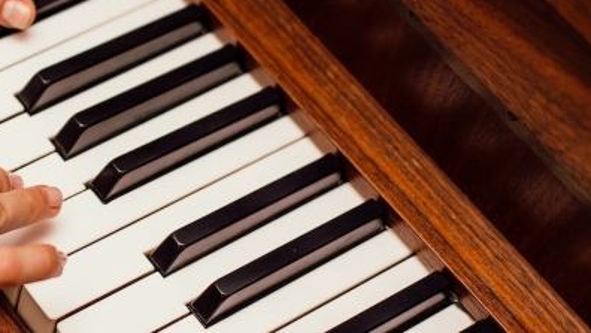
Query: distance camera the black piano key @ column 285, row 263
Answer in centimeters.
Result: 70.5cm
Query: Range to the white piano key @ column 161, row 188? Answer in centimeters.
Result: 72.5cm
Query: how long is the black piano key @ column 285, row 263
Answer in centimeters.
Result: 8.6cm
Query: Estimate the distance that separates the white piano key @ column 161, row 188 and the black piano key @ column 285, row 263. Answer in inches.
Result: 2.3in
